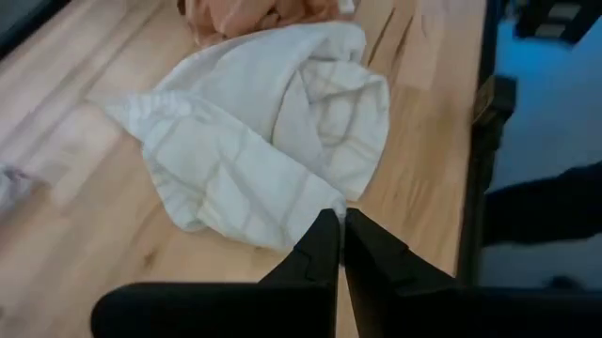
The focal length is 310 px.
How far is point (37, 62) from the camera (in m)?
0.496
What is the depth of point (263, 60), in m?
0.375
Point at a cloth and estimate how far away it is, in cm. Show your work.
Location: (273, 142)
Edge pixels: (160, 195), (378, 75)
Span in the image = √((378 − 160)² + (195 − 75)²) = 249 px
Actual span ≈ 30.8 cm
Distance from the camera = focal length × actual span ÷ span in the image = 310 × 30.8 ÷ 249 = 38.3 cm
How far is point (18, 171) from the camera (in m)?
0.378
